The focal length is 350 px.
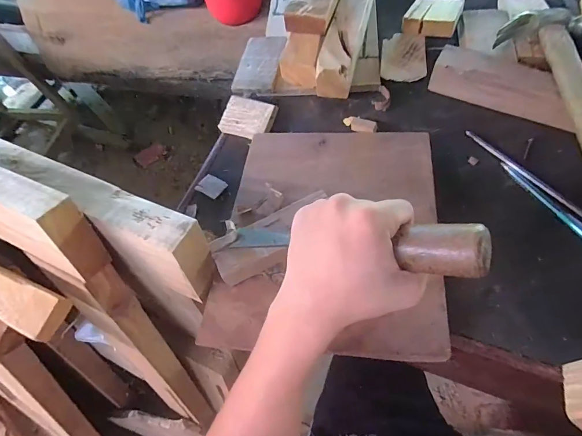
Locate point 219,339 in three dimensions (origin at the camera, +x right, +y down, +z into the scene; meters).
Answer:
(-0.068, 0.116, 0.331)

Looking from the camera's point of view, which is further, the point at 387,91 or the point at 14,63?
the point at 14,63

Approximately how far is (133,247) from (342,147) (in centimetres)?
25.5

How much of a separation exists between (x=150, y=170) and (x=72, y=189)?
1.134 metres

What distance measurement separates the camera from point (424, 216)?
0.369m

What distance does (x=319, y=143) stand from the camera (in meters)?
0.424

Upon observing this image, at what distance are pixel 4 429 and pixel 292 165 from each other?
1158 mm

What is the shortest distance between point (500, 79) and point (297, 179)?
27.0 centimetres

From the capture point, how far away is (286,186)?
405 millimetres

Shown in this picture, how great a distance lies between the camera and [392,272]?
22.3 cm

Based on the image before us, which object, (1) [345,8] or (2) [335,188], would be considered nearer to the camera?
(2) [335,188]

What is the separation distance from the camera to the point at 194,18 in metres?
0.883

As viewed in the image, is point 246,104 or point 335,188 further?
point 246,104

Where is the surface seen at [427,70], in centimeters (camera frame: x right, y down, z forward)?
(18.2, -19.7, 46.2)

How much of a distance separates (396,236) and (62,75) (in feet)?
4.407

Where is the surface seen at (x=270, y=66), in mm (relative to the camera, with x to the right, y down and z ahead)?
(-30, -220, 505)

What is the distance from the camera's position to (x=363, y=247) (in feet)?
0.710

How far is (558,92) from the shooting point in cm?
38.6

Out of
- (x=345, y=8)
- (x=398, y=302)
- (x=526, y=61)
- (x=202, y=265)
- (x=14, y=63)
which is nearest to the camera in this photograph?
(x=398, y=302)

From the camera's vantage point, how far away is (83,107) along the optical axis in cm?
149.1

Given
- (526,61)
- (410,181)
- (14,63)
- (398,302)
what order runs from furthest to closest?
(14,63), (526,61), (410,181), (398,302)

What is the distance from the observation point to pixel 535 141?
0.406 metres

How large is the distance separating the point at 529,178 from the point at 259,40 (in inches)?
16.34
